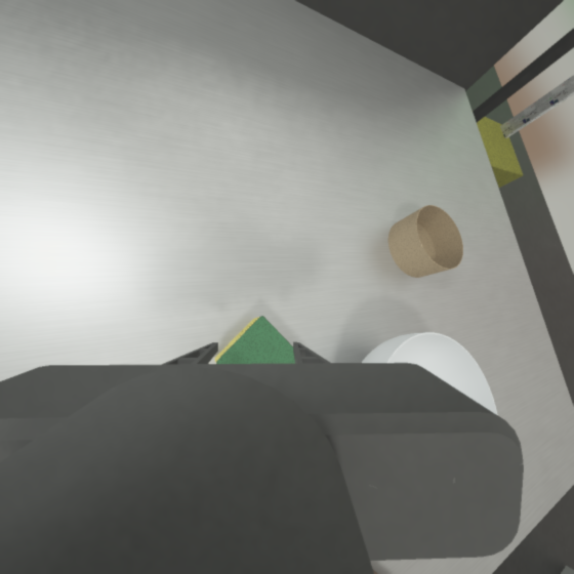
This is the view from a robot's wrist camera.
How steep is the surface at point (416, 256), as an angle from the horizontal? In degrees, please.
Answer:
90 deg
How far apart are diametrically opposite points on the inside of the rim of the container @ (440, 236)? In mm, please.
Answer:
95mm
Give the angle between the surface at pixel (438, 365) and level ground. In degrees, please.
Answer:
63 deg
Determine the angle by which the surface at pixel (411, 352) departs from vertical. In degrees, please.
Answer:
38 deg
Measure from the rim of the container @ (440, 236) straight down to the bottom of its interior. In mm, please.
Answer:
40mm
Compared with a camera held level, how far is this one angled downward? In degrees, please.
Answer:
65 deg
